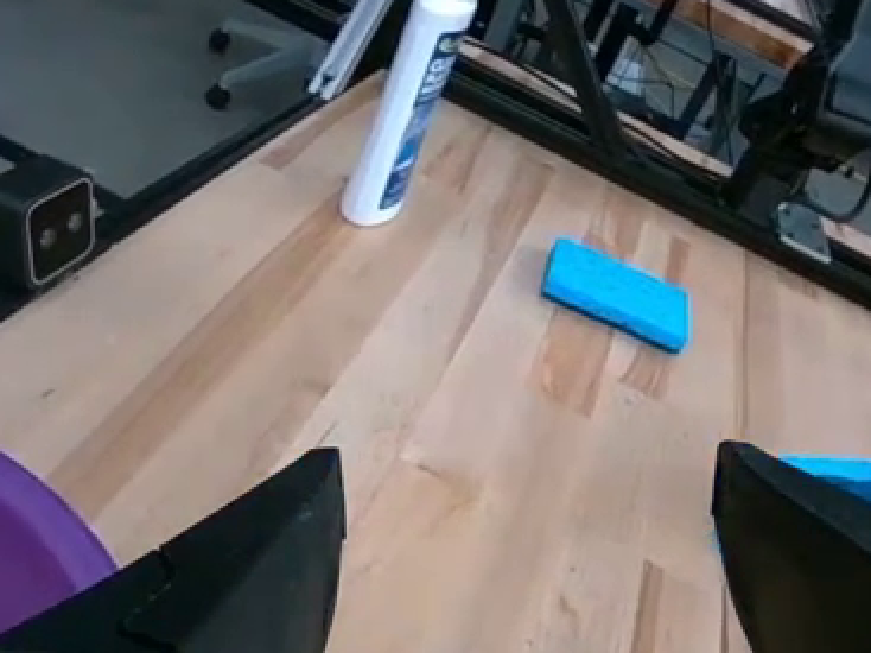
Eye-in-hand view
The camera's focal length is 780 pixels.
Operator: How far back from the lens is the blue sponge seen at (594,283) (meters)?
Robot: 0.528 m
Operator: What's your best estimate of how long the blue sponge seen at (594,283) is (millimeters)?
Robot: 104 mm
